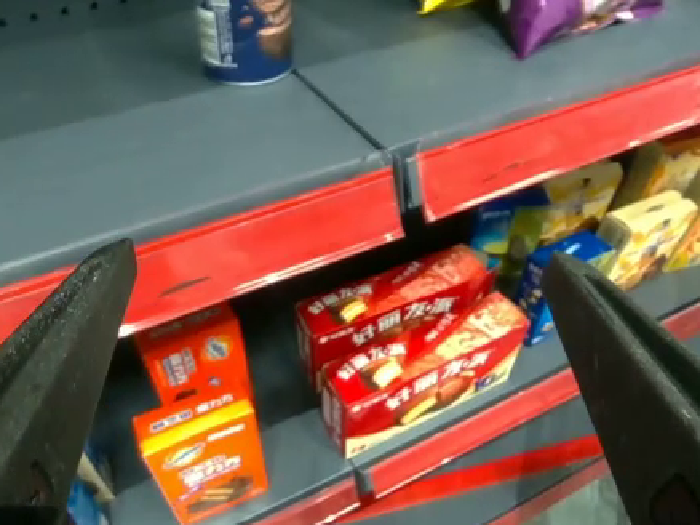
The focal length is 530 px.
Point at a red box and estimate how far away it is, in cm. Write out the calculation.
Position in the image: (427, 368)
Edges: (325, 418), (526, 319)
Apparent span = √((526 − 325)² + (418 − 319)²) = 224 px
True span ≈ 25.0 cm
Distance from the camera = focal length × true span ÷ apparent span = 530 × 25.0 ÷ 224 = 59.2 cm
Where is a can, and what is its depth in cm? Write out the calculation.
Position in the image: (242, 23)
Edges: (200, 41), (290, 41)
Apparent span = 290 − 200 = 90 px
True span ≈ 5.8 cm
Distance from the camera = focal length × true span ÷ apparent span = 530 × 5.8 ÷ 90 = 34.2 cm
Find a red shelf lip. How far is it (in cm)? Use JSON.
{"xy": [532, 149], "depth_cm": 32.5}
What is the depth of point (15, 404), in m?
0.079
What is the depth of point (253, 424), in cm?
47.4
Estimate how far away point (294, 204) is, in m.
0.278
